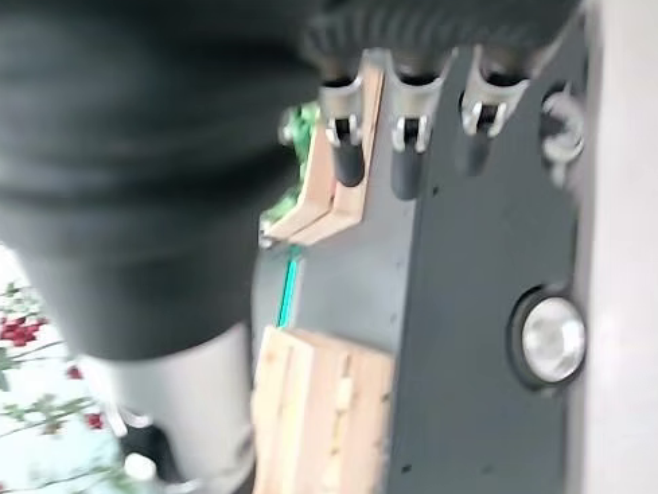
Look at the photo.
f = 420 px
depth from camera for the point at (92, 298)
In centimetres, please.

The depth is 7.1 centimetres.

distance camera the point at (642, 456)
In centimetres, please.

Roughly 36.3 centimetres from the viewpoint.

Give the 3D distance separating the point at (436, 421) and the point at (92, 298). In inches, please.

About 15.1 inches apart.

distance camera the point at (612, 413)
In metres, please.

I'd estimate 0.397 metres.

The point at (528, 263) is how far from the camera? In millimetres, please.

About 456 millimetres.

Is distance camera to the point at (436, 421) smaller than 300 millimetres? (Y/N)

N

